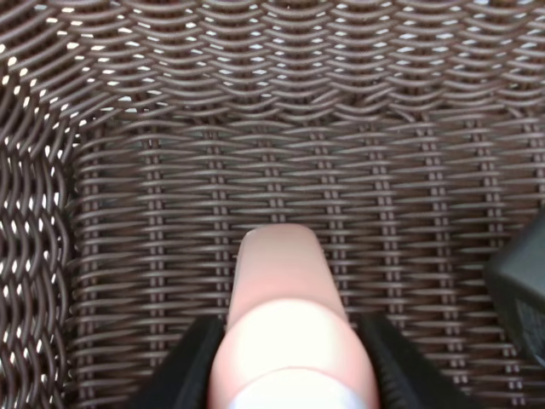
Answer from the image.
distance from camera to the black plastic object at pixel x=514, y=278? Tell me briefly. Maybe 6.0 inches.
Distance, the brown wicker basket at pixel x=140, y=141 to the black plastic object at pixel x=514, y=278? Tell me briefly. 5.6 inches or so.
